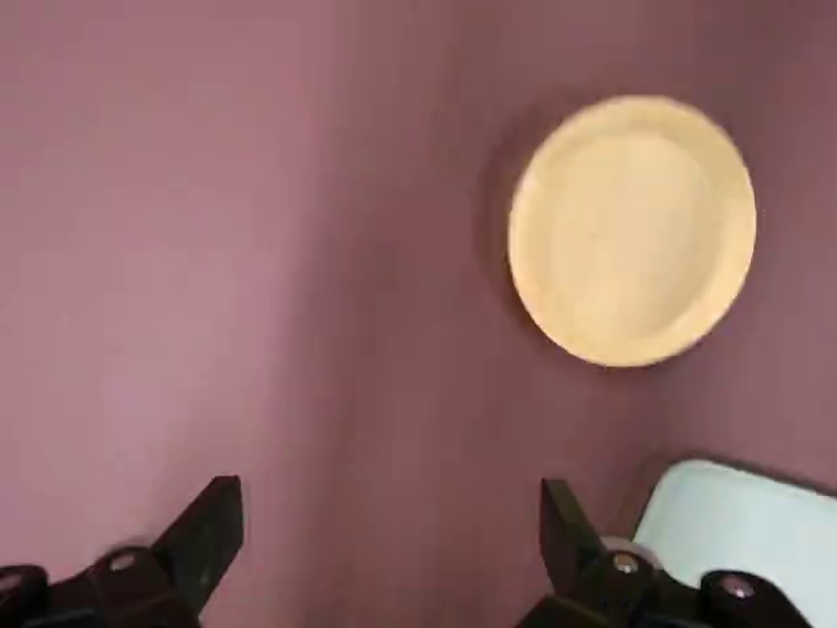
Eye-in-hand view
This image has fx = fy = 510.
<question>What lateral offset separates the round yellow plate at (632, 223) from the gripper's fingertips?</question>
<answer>16.0 cm right</answer>
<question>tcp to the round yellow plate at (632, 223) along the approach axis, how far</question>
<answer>23.3 cm</answer>
